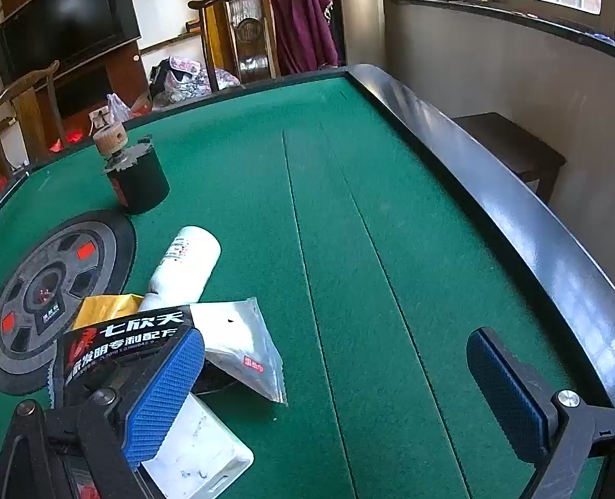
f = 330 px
(1) Estimate depth: pixel <589, 181>.
Solution: 65.1cm.
(2) Estimate depth: pixel <185, 172>.
Solution: 34.9cm.
(3) Estimate depth: pixel <403, 24>.
Solution: 142.3cm.
(4) Estimate depth: pixel <96, 327>.
Solution: 14.2cm.
(5) Estimate depth: pixel <566, 339>.
Solution: 13.8cm.
